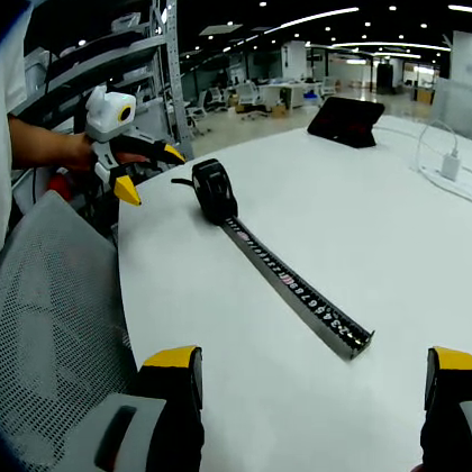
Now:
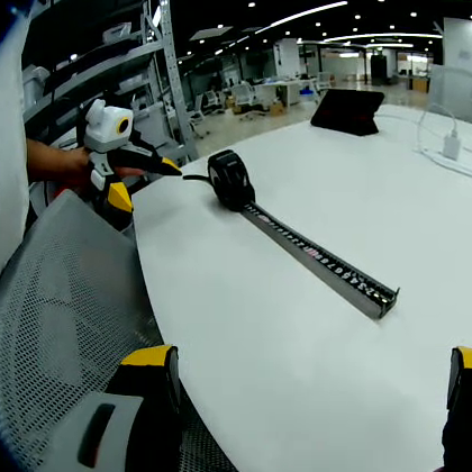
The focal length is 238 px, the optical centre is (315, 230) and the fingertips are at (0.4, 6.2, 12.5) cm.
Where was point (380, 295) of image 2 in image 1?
[353, 335]
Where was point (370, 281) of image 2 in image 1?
[344, 319]
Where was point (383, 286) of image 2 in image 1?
[358, 325]
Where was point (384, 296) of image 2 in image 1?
[358, 337]
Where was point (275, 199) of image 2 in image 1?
[257, 213]
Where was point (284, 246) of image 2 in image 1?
[260, 269]
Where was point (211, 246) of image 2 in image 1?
[191, 260]
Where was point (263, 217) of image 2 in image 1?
[242, 234]
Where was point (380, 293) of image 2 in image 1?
[354, 334]
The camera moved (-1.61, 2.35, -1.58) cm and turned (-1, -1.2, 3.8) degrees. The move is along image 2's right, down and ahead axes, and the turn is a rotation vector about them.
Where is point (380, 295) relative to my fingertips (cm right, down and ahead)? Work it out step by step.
In image 1: (353, 335)
Lens distortion: too large to triangulate
Depth ≈ 19.6 cm
Right of the camera ≈ 5.6 cm
Down from the camera ≈ 5.6 cm
Offset = (right, down, depth) - fingertips = (5.6, 5.6, 19.6) - (0.4, 6.2, 12.5) = (5.2, -0.6, 7.1) cm
Between the fingers? no
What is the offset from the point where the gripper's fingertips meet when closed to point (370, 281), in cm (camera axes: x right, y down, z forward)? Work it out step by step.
In image 1: (344, 319)
Lens distortion: too large to triangulate
Depth ≈ 21.1 cm
Right of the camera ≈ 5.0 cm
Down from the camera ≈ 4.7 cm
Offset = (right, down, depth) - fingertips = (5.0, 4.7, 21.1) - (0.4, 6.2, 12.5) = (4.6, -1.5, 8.6) cm
Between the fingers? no
